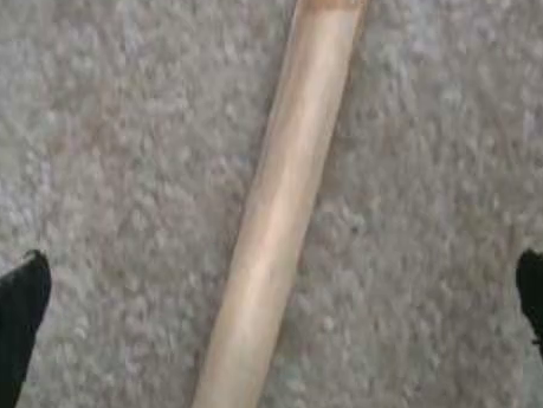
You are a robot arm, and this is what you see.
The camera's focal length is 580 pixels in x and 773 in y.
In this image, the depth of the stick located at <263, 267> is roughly 13 cm.
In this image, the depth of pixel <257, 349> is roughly 13 cm.
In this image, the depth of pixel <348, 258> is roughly 14 cm.
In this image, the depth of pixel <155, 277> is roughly 14 cm.
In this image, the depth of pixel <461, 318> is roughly 14 cm.
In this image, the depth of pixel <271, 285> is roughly 13 cm.
